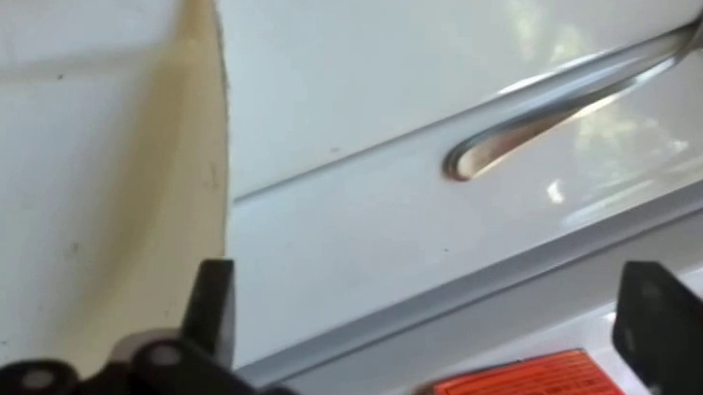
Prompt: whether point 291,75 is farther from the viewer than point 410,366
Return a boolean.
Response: false

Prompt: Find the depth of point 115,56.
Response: around 219 mm

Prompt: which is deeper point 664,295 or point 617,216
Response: point 617,216

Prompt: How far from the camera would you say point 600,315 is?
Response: around 403 mm

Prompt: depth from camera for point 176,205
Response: around 258 mm

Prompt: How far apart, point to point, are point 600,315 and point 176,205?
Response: around 255 mm

